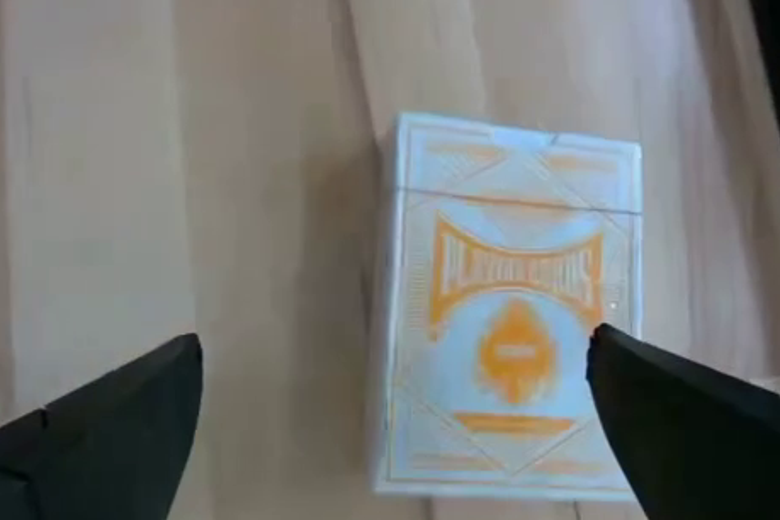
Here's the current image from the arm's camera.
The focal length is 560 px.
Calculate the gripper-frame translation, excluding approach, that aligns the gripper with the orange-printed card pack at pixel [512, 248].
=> right by 2.9 centimeters, up by 1.1 centimeters
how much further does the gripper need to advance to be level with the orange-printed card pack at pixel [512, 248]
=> 3.9 centimeters
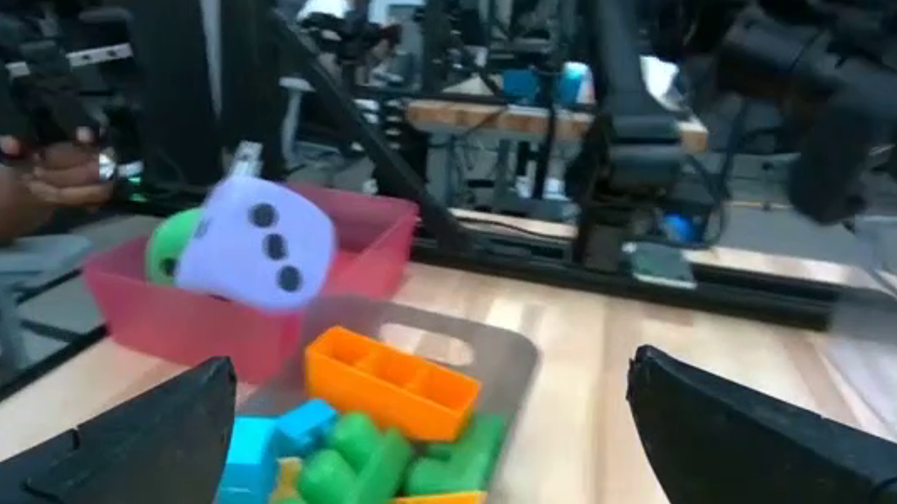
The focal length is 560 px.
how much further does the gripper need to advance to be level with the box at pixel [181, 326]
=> 25.5 centimeters
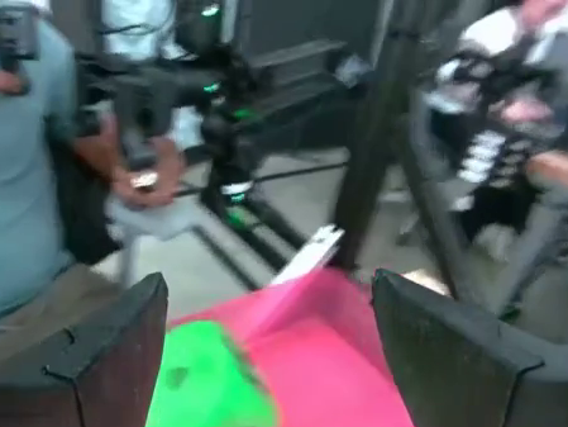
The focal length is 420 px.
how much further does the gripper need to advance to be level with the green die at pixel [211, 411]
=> 10.5 centimeters
